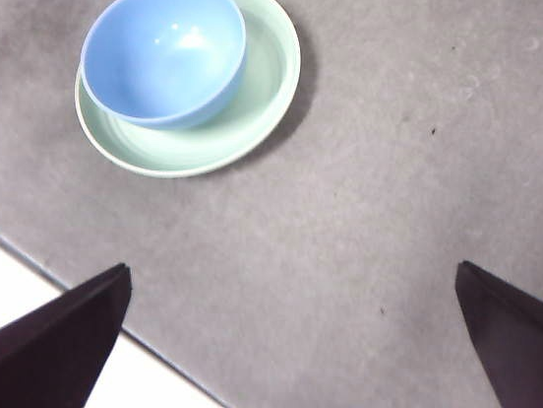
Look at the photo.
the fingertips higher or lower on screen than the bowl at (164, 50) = lower
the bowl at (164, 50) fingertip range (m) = 0.333
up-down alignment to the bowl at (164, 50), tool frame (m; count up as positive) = 0.027
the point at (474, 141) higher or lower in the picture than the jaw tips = higher
